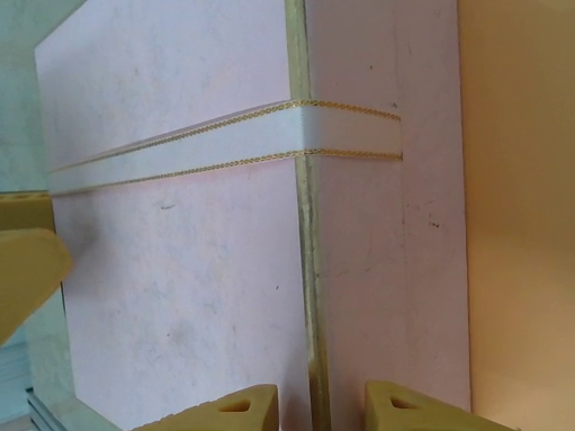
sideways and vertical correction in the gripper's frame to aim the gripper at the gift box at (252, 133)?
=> It's 1.5 cm to the left and 5.2 cm up.
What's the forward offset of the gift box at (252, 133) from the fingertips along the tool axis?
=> That'd be 2.2 cm.
